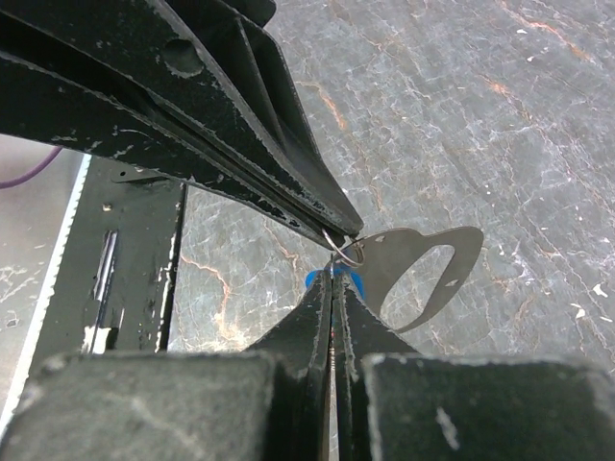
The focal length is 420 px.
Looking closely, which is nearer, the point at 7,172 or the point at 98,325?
the point at 98,325

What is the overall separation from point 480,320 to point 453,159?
157 mm

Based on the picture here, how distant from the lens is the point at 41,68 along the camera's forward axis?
0.286 feet

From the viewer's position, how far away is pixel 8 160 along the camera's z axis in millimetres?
511

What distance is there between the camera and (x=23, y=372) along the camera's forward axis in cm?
36.8

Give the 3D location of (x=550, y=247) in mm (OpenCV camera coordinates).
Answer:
(199, 14, 326)

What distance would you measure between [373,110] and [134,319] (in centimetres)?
30.9

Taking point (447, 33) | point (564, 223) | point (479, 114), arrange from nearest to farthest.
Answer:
point (564, 223)
point (479, 114)
point (447, 33)

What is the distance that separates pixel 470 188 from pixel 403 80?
0.523 feet

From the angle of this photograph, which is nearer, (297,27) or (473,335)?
(473,335)

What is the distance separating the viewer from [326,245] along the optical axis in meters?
0.15

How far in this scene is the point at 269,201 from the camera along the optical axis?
0.13m

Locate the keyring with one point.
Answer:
[347,252]

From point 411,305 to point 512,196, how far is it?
0.450 ft

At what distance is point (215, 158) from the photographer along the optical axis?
4.59 inches

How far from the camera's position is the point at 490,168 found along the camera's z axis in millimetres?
375

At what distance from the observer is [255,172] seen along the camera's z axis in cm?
12.2

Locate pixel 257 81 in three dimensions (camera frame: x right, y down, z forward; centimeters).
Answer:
(-1.6, -4.7, 13.3)
